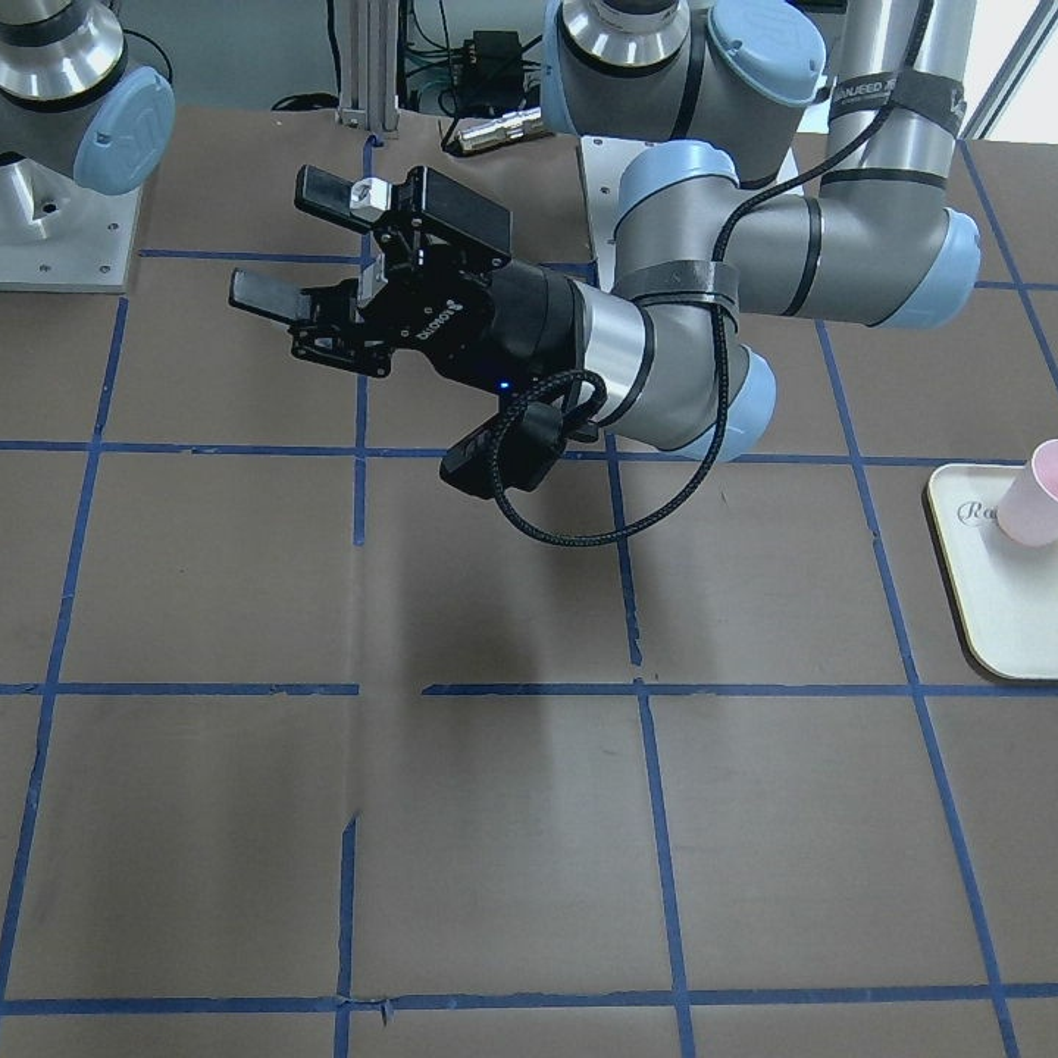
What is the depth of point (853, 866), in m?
0.80
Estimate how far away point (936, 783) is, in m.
0.83
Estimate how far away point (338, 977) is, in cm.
74.2
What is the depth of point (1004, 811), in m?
0.82
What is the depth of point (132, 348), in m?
1.02
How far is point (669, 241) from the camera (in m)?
0.62
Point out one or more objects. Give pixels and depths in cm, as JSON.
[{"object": "silver aluminium frame post", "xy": [369, 52], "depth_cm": 111.1}, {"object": "cream plastic tray", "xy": [1052, 610], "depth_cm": 91.3}]
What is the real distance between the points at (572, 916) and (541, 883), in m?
0.03
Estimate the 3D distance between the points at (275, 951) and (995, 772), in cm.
59.6
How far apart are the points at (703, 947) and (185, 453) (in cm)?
61.3
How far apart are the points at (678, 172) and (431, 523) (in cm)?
40.3
